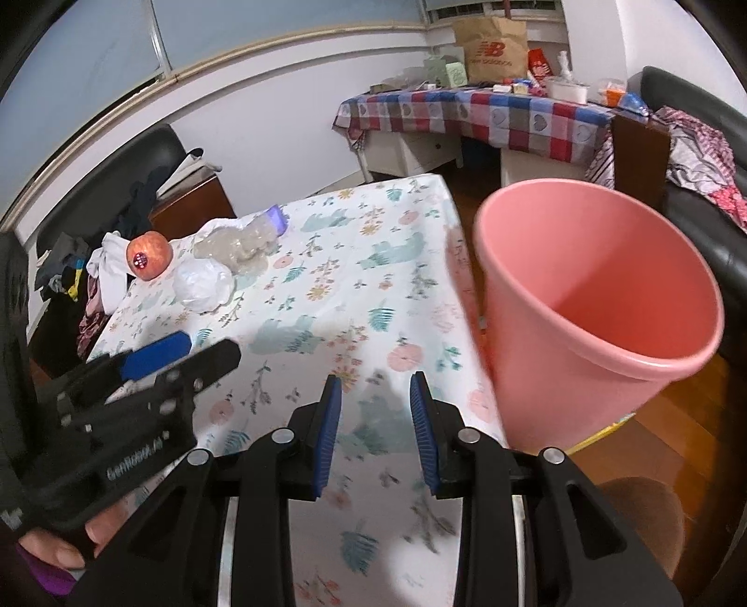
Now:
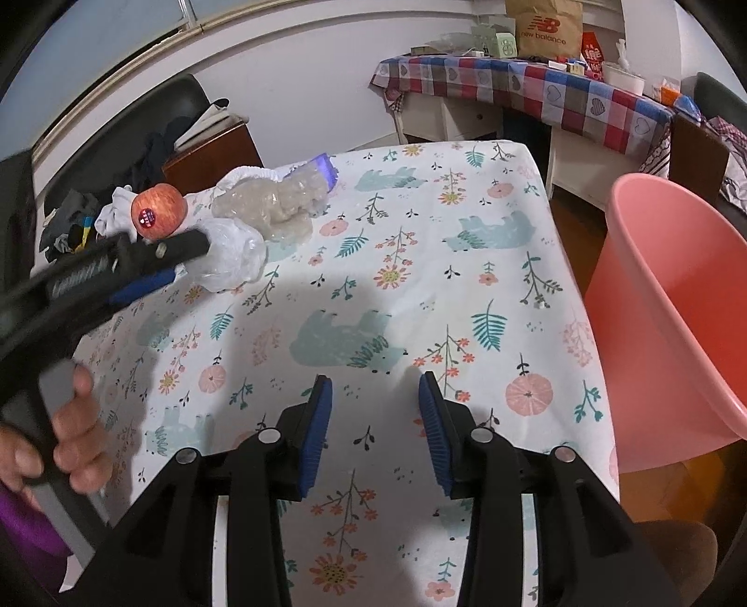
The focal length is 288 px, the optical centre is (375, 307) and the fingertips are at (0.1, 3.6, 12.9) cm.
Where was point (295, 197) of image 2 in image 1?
[253, 241]
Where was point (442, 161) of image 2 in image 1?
[368, 201]
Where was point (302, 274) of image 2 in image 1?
[260, 297]
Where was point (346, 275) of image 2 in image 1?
[288, 294]
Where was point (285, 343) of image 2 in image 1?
[246, 342]
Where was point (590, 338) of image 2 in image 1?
[456, 314]
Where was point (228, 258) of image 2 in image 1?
[206, 287]
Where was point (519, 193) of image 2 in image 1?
[422, 217]
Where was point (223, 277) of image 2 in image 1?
[203, 301]
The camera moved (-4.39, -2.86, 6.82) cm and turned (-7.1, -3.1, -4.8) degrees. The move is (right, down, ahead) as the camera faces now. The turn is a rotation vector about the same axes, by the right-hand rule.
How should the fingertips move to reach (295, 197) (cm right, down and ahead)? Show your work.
In image 1: (253, 241)
Lens distortion: too large to triangulate
Depth ≈ 20.7 cm
Right of the camera ≈ -6.2 cm
Down from the camera ≈ -8.6 cm
From the fingertips = (right, down, depth) - fingertips = (-6.2, -8.6, 20.7) - (0.1, 3.6, 12.9) = (-6.3, -12.2, 7.8) cm
Would closing now pinch that exact spot? no
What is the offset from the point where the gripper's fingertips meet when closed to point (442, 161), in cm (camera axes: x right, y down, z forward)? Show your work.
In image 1: (368, 201)
Lens distortion: too large to triangulate
Depth ≈ 24.9 cm
Right of the camera ≈ 6.6 cm
Down from the camera ≈ -14.2 cm
From the fingertips = (right, down, depth) - fingertips = (6.6, -14.2, 24.9) - (0.1, 3.6, 12.9) = (6.5, -17.8, 12.0) cm
Would closing now pinch that exact spot? no
